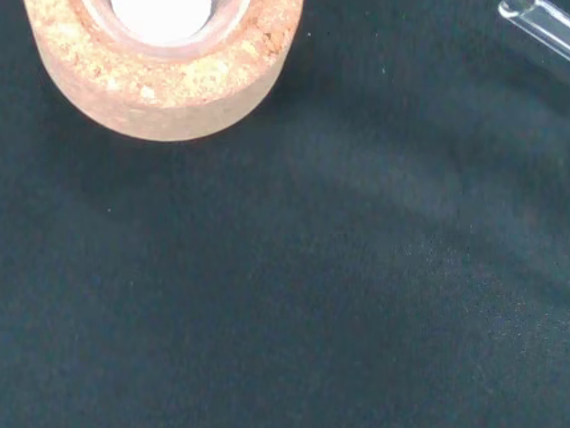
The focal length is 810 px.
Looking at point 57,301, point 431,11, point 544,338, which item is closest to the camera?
point 57,301

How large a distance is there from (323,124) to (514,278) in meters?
0.075

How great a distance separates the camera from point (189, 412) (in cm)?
22.4

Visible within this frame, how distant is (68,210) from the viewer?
9.14 inches

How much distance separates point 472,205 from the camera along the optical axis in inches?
10.04

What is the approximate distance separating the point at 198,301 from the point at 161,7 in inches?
3.26

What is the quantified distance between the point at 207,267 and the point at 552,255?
107 millimetres

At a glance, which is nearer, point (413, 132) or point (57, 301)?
point (57, 301)

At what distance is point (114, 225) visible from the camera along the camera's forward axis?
233 millimetres

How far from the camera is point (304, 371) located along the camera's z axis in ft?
0.763

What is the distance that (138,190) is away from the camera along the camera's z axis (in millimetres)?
237

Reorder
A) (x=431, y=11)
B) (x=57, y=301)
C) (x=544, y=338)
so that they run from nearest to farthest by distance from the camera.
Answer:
(x=57, y=301)
(x=544, y=338)
(x=431, y=11)

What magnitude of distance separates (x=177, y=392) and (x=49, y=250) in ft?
0.177

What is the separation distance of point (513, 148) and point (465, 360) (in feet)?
0.231

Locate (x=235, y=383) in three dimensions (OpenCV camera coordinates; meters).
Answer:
(-0.014, 0.048, 0.228)

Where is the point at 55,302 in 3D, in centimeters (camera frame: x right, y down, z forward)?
(-6.4, 2.5, 22.5)

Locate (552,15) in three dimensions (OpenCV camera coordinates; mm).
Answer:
(86, -64, 267)

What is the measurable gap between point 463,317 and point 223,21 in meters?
0.111

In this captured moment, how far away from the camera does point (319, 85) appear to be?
0.841 feet

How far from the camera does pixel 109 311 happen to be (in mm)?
227

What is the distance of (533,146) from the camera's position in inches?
10.39

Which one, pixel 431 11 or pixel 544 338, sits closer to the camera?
pixel 544 338

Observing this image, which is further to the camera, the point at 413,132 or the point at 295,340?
the point at 413,132
